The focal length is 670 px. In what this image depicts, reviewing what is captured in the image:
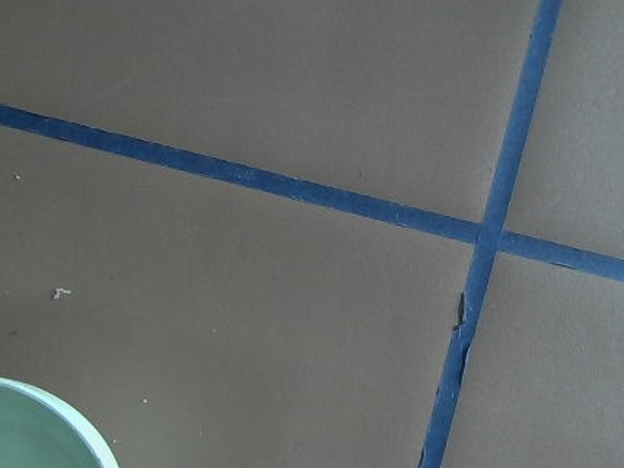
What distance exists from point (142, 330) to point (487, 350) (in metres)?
0.164

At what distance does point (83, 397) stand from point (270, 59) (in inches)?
7.33

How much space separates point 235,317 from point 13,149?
135mm

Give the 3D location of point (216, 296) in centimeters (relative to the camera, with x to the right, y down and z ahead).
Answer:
(-4.6, 3.0, 32.0)

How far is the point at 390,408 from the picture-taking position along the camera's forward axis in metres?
0.316

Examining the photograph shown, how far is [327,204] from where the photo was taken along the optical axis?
1.057 feet

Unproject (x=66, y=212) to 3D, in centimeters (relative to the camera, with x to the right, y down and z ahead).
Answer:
(-11.9, -1.1, 32.4)

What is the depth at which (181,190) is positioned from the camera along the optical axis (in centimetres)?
32.4

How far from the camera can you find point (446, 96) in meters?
0.325

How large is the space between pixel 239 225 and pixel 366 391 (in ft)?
0.326

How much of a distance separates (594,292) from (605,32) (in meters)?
0.122

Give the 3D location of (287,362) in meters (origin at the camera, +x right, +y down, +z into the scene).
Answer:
(-0.011, 0.061, 0.318)

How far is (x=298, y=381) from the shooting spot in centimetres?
31.7

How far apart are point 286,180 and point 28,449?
17.6 centimetres

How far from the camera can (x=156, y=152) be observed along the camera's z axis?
32.5 cm

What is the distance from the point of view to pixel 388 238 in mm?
321

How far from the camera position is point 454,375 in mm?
316

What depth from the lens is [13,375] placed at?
32.1 cm
